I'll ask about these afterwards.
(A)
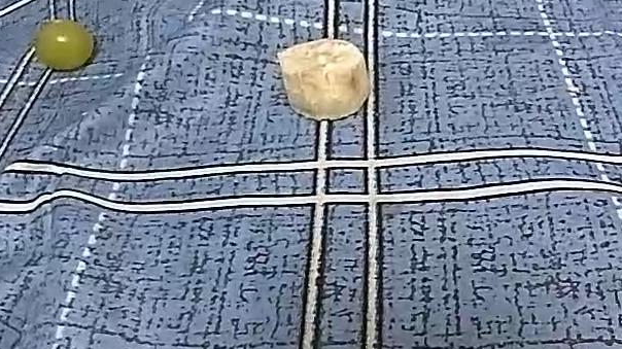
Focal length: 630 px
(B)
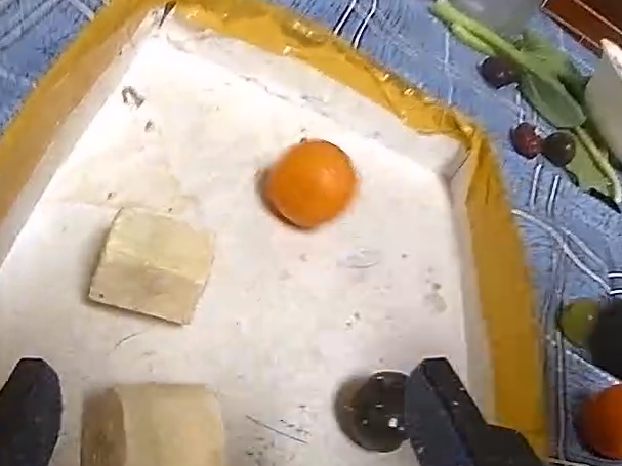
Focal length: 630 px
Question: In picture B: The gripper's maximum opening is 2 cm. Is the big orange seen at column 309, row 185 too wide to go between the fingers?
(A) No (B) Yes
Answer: B

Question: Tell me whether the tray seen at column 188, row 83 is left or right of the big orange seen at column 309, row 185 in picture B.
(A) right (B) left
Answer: B

